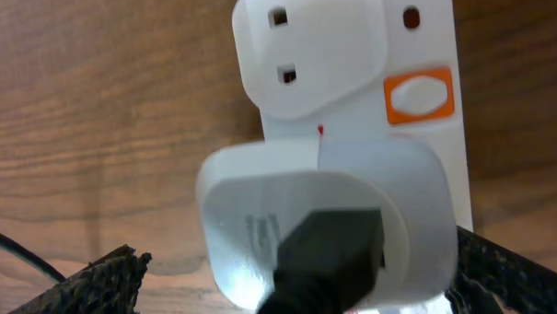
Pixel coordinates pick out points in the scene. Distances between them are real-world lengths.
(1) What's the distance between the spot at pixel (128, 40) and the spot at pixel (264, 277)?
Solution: 134 millimetres.
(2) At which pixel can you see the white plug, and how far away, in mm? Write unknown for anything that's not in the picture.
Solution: (324, 202), 70 millimetres
